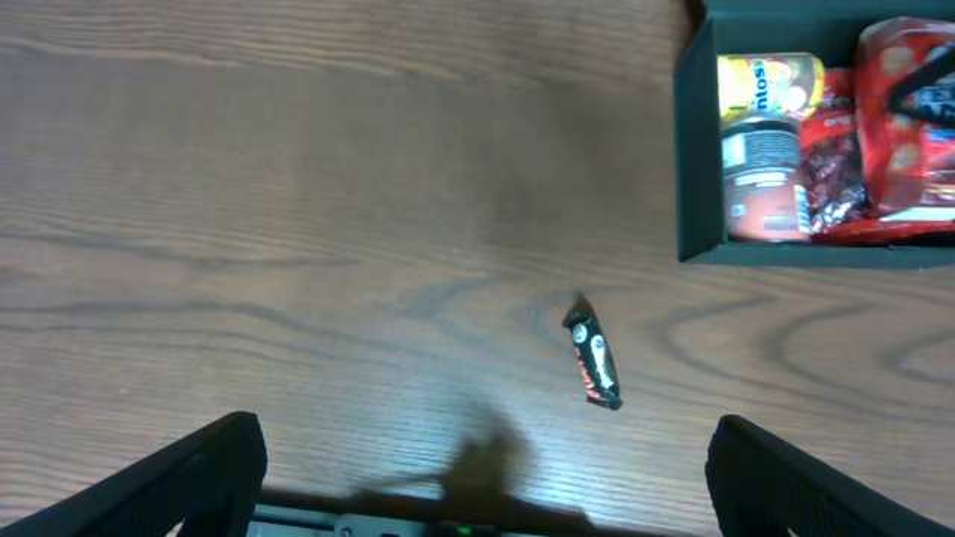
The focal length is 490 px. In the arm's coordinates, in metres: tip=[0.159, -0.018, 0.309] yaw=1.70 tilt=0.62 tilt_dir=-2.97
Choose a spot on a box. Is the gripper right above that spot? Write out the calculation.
Box: pixel (748, 27)
Where the gripper would land: (491, 371)
Offset right in the picture ≈ 0.199 m
Offset up in the picture ≈ 0.267 m
Picture right, in the arm's axes = (cos(yaw), sin(yaw)) = (cos(1.70), sin(1.70)) = (-0.129, 0.992)
Picture up, in the arm's axes = (-sin(yaw), cos(yaw)) = (-0.992, -0.129)
Move = offset right × picture right + offset up × picture up = 0.199 × (-0.129, 0.992) + 0.267 × (-0.992, -0.129) = (-0.291, 0.163) m
New position = tip + move = (0.159, -0.018) + (-0.291, 0.163) = (-0.132, 0.145) m
Length of the move = √((-0.291)² + 0.163²) = 0.334 m
Lined up (within 0.02 m)? 0.334 ≥ 0.02, so no
